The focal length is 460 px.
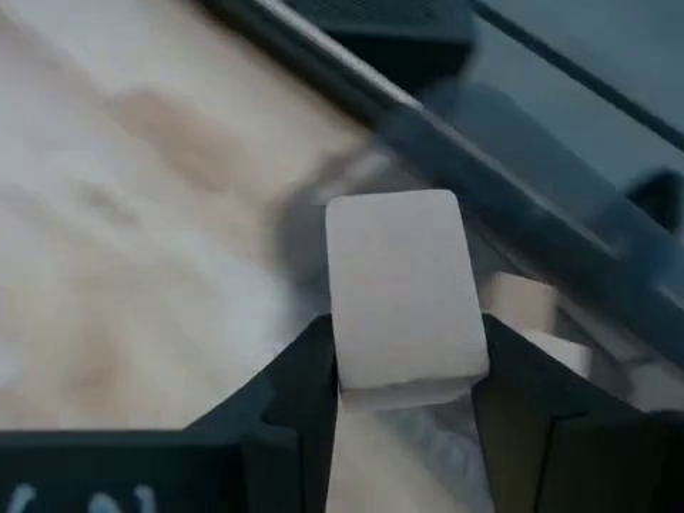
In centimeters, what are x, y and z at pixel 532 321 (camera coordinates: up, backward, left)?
(-3.2, -22.9, -9.5)

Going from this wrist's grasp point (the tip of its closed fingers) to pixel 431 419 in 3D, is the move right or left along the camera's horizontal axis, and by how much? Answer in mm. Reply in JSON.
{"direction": "right", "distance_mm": 33}

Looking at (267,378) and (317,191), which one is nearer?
(267,378)

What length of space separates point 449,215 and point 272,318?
0.535ft

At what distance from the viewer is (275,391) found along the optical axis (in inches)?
2.76

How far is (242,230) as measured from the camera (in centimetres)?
26.9

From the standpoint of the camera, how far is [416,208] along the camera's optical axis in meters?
0.10

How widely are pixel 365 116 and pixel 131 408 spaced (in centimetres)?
22.0

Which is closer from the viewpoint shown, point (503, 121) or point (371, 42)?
point (503, 121)

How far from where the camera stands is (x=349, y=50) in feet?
1.13

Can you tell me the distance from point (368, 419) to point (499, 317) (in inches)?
3.27

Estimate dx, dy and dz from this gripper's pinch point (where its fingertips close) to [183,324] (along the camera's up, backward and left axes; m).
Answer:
(-0.015, -0.132, 0.095)

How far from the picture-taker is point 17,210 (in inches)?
10.02

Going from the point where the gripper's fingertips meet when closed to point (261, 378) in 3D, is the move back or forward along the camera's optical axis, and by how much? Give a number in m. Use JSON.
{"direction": "back", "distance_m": 0.034}

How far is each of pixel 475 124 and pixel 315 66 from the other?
0.374 ft

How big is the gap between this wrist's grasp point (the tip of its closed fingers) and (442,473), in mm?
152

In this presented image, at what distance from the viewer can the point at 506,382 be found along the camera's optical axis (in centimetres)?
7.5

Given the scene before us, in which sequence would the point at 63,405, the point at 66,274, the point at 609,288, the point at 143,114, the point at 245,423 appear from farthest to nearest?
the point at 143,114, the point at 609,288, the point at 66,274, the point at 63,405, the point at 245,423

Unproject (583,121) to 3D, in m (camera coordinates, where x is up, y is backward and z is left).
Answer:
(0.421, -1.435, -0.756)

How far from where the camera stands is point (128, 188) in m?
0.27

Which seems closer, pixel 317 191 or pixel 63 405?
pixel 63 405

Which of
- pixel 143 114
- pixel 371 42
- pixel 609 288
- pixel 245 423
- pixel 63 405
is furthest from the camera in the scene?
pixel 371 42

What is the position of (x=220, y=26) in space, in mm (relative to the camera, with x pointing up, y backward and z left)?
(165, -334, 87)

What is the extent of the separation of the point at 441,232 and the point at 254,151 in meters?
0.21

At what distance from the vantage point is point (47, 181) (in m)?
0.26

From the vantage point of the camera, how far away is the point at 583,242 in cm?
26.5
